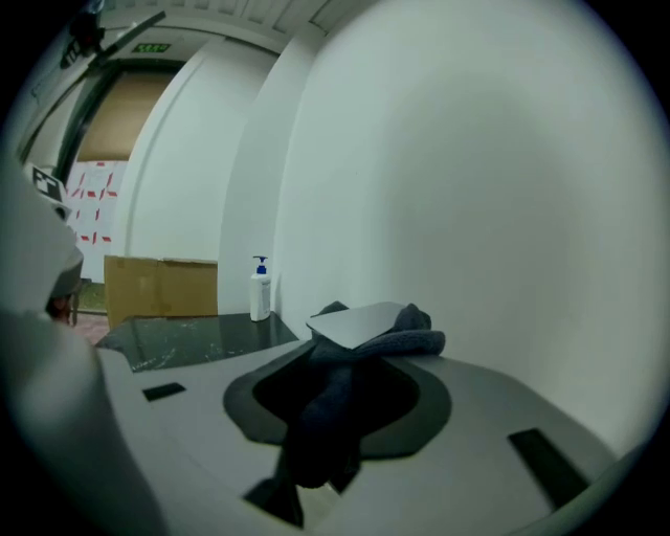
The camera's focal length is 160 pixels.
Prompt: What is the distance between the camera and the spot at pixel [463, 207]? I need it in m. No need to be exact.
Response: 0.14

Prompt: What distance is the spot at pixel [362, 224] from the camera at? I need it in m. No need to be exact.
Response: 0.25

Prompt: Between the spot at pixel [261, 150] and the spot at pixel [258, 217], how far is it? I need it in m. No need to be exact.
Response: 0.28

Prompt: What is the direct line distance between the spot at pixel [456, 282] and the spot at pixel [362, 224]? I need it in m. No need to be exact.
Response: 0.16

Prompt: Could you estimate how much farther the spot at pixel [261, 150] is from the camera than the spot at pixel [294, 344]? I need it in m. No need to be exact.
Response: 0.43

